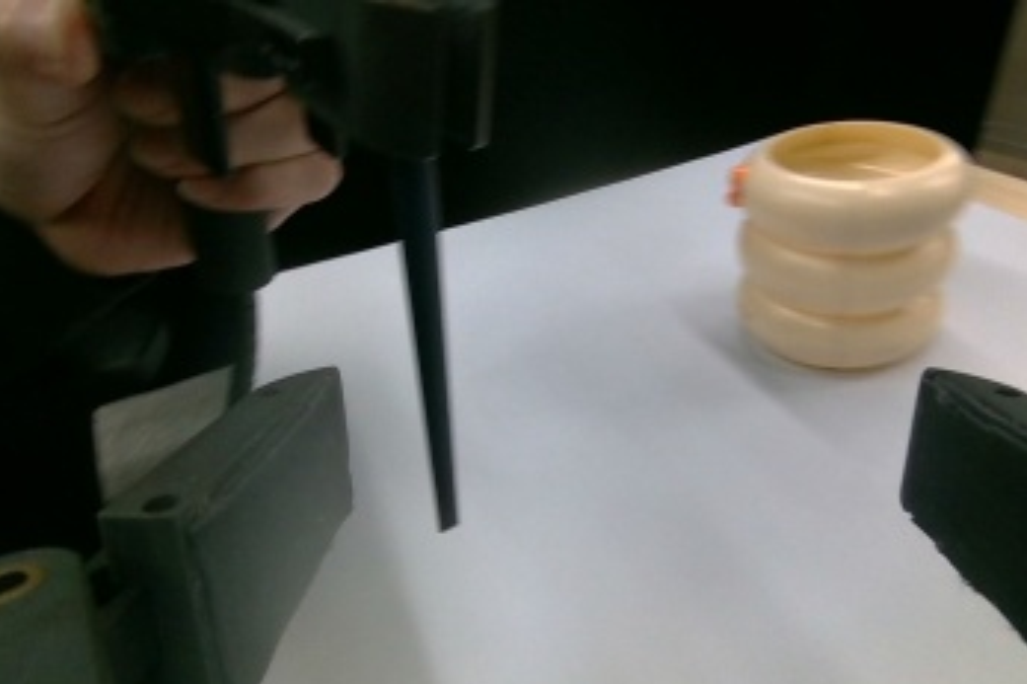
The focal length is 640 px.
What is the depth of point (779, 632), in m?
0.217
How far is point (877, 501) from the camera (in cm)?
25.4
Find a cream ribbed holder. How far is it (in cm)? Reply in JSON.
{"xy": [850, 188], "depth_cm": 26.8}
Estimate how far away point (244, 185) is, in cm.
17.8
